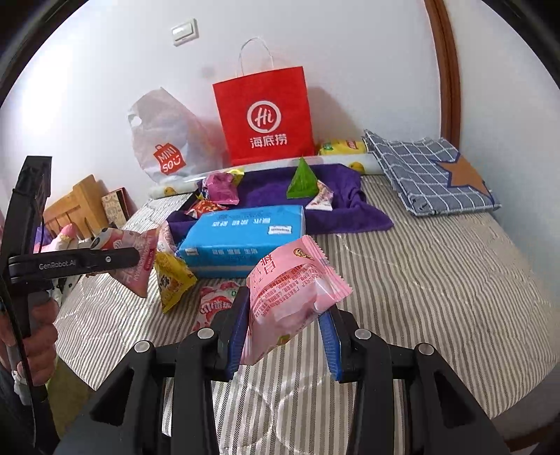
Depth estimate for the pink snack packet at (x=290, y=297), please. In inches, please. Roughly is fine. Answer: Depth: 4 inches.
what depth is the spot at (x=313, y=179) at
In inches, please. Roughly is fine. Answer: Approximately 16 inches.
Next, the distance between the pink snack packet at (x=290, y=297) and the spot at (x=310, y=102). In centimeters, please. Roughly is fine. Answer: I'd say 62 centimeters.
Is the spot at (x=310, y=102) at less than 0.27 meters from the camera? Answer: nope
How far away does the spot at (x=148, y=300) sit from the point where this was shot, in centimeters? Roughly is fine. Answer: Around 26 centimeters.
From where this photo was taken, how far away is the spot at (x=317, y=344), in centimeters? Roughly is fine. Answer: Depth: 19 centimeters.
